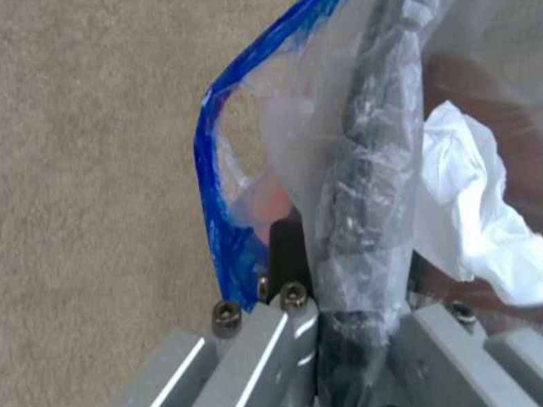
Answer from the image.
**i need the depth for the spot at (x=131, y=222)
Use centimeters. A rough figure will do. Leave out the unit.**
38

**How far into the scene is the spot at (x=117, y=219), counting from the camera, in centimeters? A rough figure will do. Leave out the unit.**
38

**For this image, determine the depth of the spot at (x=160, y=280). Use centimeters. A rough figure will do. Leave out the unit.**
38

